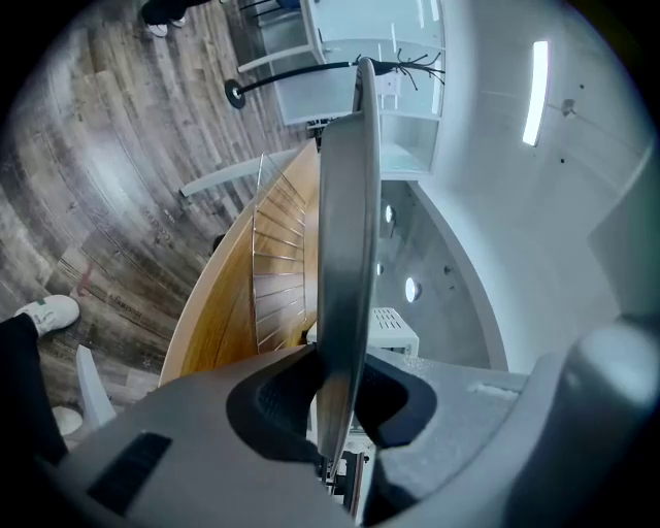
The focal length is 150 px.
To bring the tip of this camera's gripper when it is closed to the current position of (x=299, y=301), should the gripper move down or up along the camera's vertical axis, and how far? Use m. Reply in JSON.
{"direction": "down", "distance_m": 0.033}

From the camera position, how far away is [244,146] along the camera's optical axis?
1128 mm

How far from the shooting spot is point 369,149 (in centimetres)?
5.6

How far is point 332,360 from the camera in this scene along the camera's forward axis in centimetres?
7.9

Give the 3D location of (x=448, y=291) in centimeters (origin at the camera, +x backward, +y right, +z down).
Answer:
(-296.0, 265.6, 57.1)

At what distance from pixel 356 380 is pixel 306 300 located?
0.360 meters

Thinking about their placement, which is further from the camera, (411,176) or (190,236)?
(411,176)

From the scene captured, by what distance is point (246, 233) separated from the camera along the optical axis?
18.3 cm

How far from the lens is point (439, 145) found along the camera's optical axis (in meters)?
1.826

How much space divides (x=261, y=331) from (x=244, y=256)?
11.1 centimetres

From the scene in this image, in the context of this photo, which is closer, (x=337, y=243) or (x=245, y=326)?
(x=337, y=243)

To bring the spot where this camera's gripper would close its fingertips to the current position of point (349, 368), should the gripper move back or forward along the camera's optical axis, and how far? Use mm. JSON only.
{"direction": "back", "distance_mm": 36}

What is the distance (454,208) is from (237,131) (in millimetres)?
2888

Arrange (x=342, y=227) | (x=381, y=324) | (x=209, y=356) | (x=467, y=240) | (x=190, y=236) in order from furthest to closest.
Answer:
(x=467, y=240), (x=190, y=236), (x=381, y=324), (x=209, y=356), (x=342, y=227)

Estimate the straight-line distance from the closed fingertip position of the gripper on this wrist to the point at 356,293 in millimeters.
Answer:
59

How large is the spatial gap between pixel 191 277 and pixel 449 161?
3601 mm

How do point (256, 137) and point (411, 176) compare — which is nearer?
point (256, 137)

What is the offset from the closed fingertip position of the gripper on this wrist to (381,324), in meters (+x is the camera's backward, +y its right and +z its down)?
(-0.273, 0.129, 0.100)

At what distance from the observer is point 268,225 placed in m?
0.235

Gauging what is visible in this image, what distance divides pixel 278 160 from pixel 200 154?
0.724 metres

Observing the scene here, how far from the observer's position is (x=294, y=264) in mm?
342

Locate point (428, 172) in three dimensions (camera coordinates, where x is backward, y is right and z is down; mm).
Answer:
(-2248, 1767, -1653)

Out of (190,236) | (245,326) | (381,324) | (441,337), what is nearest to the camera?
(245,326)

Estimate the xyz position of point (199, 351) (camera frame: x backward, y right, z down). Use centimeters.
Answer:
(-10.5, -11.6, 7.7)

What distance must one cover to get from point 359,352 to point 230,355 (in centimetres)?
15.3

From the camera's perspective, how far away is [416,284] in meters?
2.967

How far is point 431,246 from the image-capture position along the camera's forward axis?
3.475m
